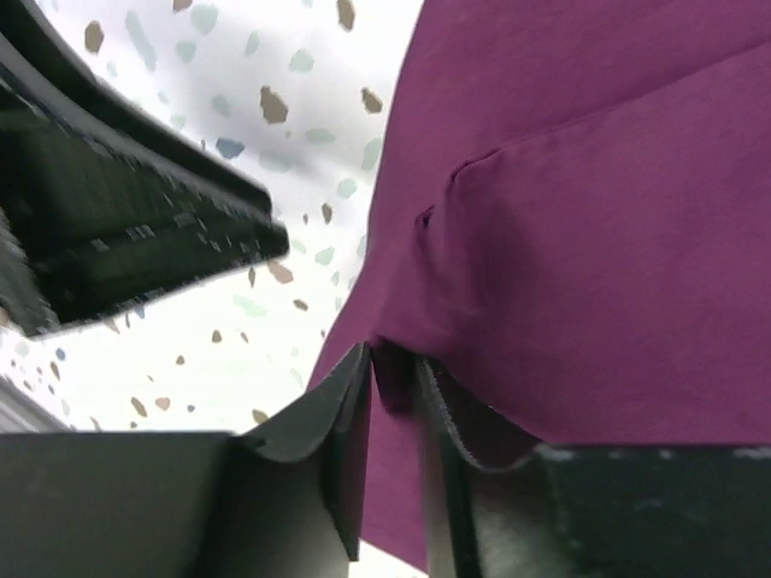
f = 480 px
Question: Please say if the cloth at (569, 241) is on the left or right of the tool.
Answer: right

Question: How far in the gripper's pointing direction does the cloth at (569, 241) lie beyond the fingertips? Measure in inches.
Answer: 1.5in

